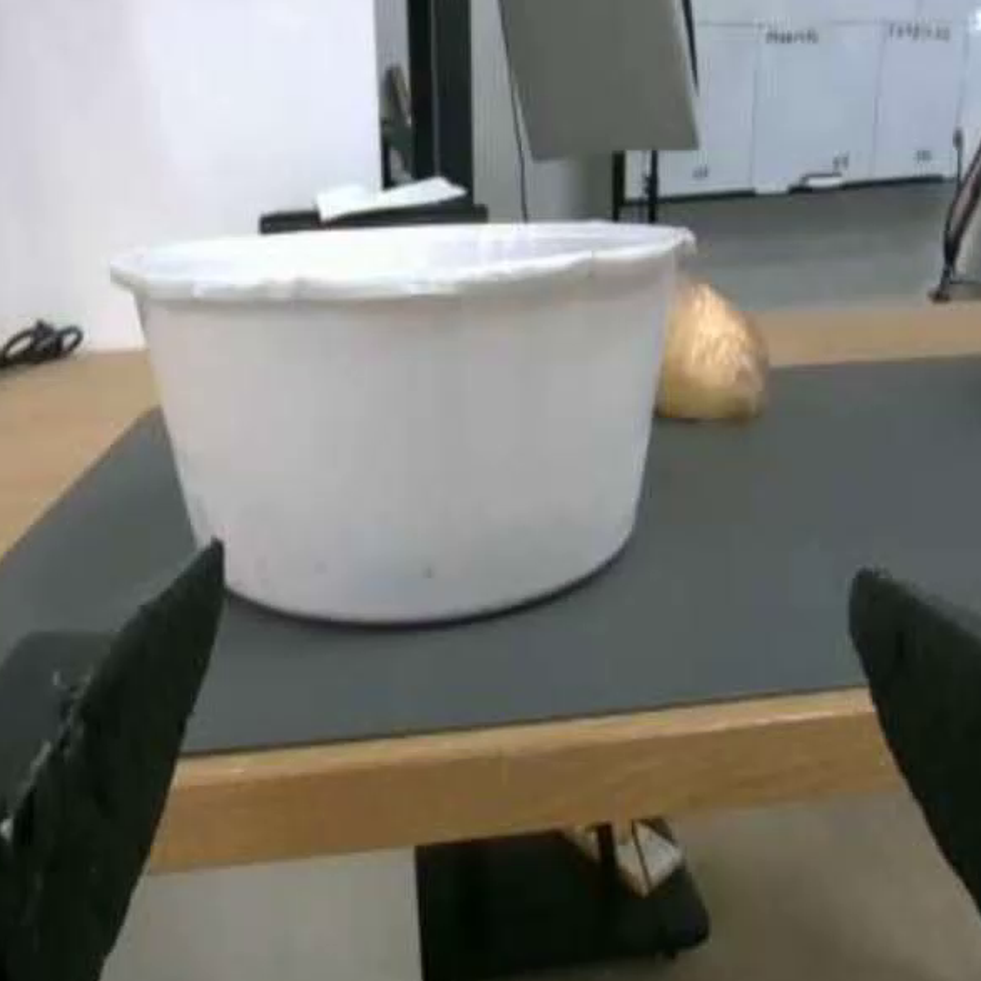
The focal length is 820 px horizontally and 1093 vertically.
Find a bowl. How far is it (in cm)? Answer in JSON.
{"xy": [405, 416], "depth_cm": 25.5}
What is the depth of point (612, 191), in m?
2.758
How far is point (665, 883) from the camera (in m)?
1.271
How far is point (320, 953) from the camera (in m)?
1.049
